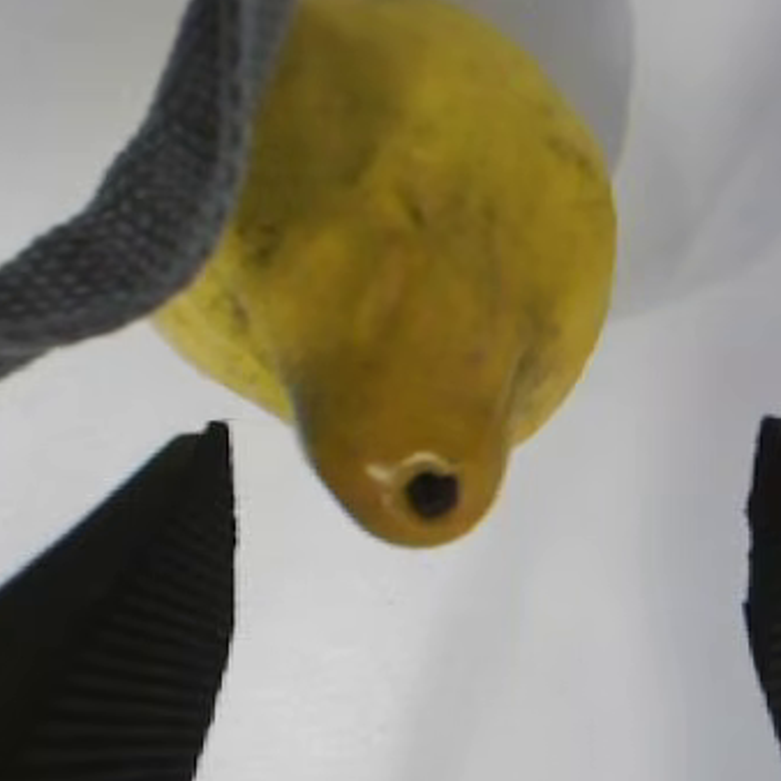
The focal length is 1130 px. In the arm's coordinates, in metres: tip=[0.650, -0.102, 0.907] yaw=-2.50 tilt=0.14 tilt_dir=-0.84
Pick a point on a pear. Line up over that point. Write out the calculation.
Pear: at (410, 264)
Going straight down, the gripper lands at: (486, 505)
Error right in the picture ≈ -0.009 m
Error up in the picture ≈ 0.022 m
Picture right, in the arm's axes = (cos(yaw), sin(yaw)) = (cos(-2.50), sin(-2.50)) = (-0.801, -0.598)
Picture up, in the arm's axes = (-sin(yaw), cos(yaw)) = (0.598, -0.801)
Move = error right × picture right + error up × picture up = -0.009 × (-0.801, -0.598) + 0.022 × (0.598, -0.801) = (0.020, -0.012) m
Goal = tip + move = (0.650, -0.102) + (0.020, -0.012) = (0.670, -0.114) m
Length of the move = √(0.020² + (-0.012)²) = 0.023 m
Already lined up (within 0.02 m)? 0.023 ≥ 0.02, so no
